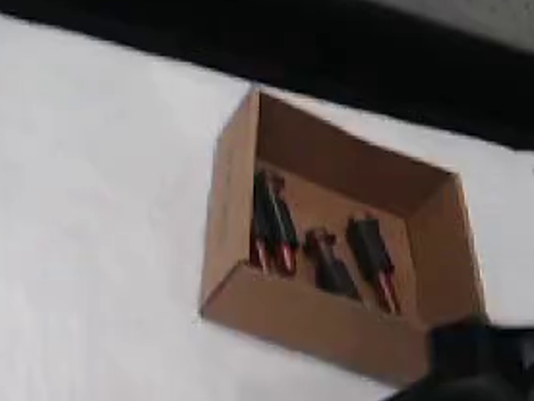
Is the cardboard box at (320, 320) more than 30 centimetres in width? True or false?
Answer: false
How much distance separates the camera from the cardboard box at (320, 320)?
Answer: ~48.8 centimetres
